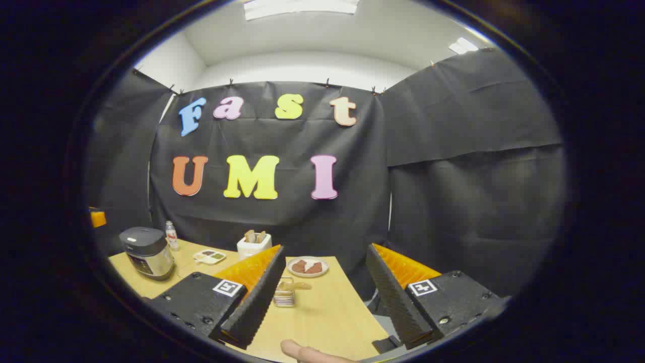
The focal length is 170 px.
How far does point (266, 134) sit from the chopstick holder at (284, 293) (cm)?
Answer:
101.7 cm
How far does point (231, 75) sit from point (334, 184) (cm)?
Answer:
145.6 cm
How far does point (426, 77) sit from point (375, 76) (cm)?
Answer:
92.8 cm
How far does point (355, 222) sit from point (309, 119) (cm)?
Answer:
86.1 cm
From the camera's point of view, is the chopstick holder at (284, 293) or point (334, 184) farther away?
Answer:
point (334, 184)
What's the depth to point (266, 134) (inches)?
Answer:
39.7 in
